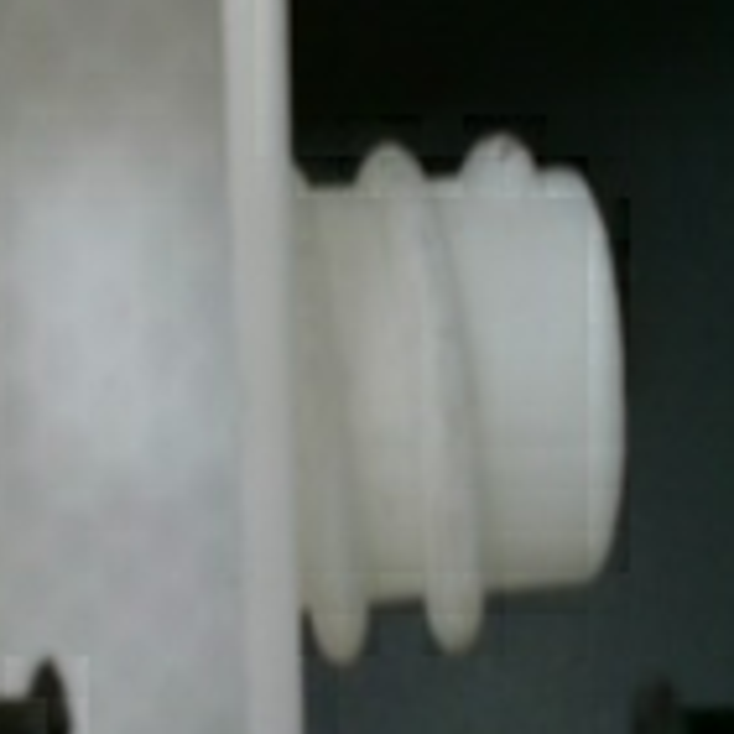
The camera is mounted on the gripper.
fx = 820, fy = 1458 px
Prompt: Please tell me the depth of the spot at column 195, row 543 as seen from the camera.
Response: Roughly 4.0in from the viewpoint.

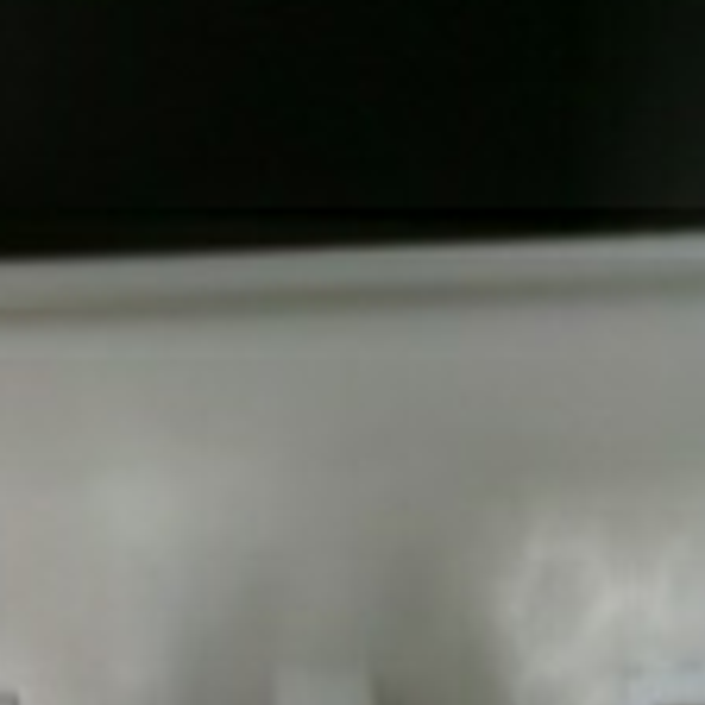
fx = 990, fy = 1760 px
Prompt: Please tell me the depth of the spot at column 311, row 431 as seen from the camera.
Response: Roughly 3.0in from the viewpoint.

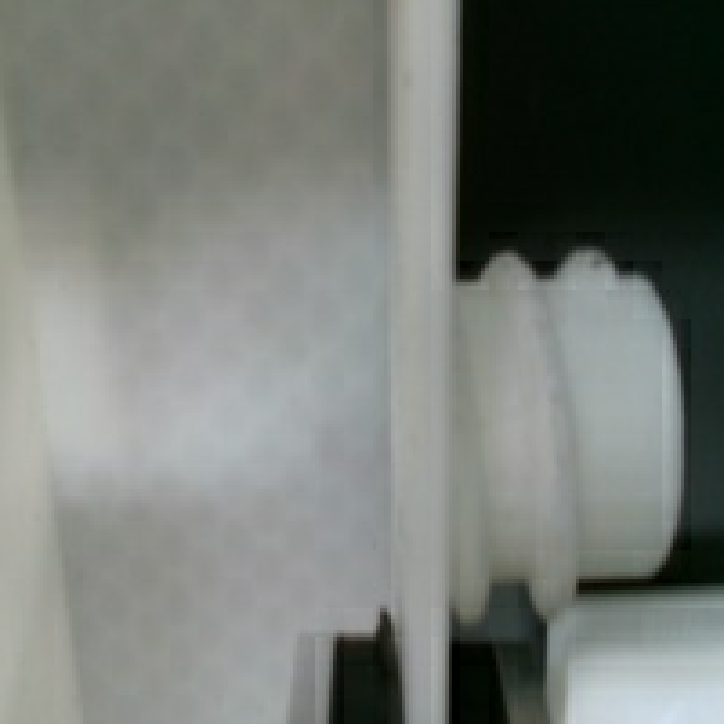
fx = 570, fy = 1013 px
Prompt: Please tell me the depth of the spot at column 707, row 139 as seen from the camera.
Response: Roughly 3.5in from the viewpoint.

